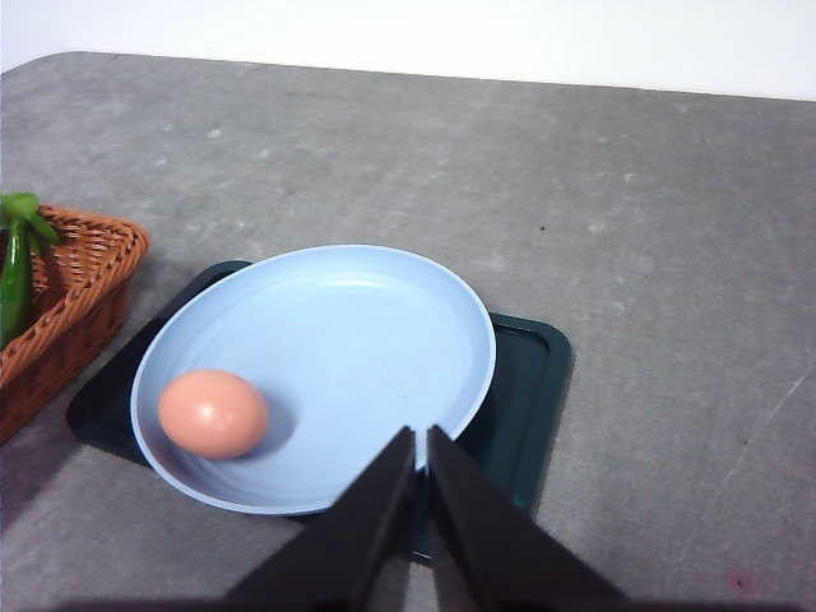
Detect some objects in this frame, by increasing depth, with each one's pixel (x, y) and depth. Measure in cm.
1. orange round object: [208, 413]; 27.9 cm
2. black tray: [509, 437]; 30.8 cm
3. brown wicker basket: [80, 288]; 33.1 cm
4. light blue plate: [347, 346]; 35.9 cm
5. green chili pepper: [15, 282]; 36.0 cm

